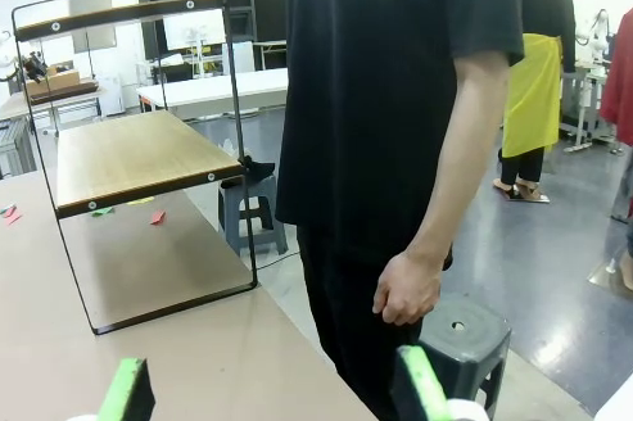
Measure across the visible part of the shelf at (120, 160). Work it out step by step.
Actual size ≈ 20.2 cm
Endpoints: (56, 175), (208, 141)
Size in the image = √((208 − 56)² + (175 − 141)²) = 156 px
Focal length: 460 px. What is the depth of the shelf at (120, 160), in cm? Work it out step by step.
Depth = focal length × actual size / size in the image = 460 × 20.2 / 156 = 59.6 cm
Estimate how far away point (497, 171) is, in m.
3.370
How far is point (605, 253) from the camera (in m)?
2.161
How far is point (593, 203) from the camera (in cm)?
275.4
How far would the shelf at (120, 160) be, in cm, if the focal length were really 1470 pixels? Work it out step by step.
Depth = focal length × actual size / size in the image = 1470 × 20.2 / 156 = 190.3 cm
